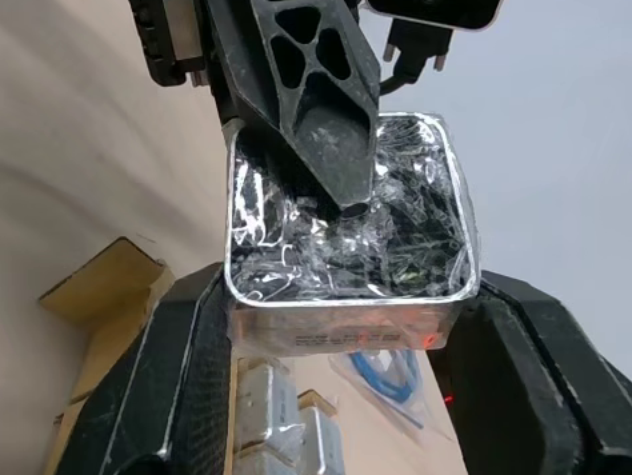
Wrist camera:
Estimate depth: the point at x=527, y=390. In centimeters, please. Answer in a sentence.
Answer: Relative to the camera, the point at x=527, y=390 sits at a depth of 6.4 cm.
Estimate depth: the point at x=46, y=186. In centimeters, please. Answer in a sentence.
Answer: Relative to the camera, the point at x=46, y=186 sits at a depth of 22.8 cm.
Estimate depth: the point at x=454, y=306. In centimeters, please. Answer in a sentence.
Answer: Relative to the camera, the point at x=454, y=306 sits at a depth of 8.6 cm.
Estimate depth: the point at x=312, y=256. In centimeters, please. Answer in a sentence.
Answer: Relative to the camera, the point at x=312, y=256 sits at a depth of 9.0 cm.
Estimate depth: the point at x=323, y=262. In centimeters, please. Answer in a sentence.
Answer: Relative to the camera, the point at x=323, y=262 sits at a depth of 8.9 cm.
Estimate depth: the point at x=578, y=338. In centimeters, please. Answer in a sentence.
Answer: Relative to the camera, the point at x=578, y=338 sits at a depth of 7.1 cm.
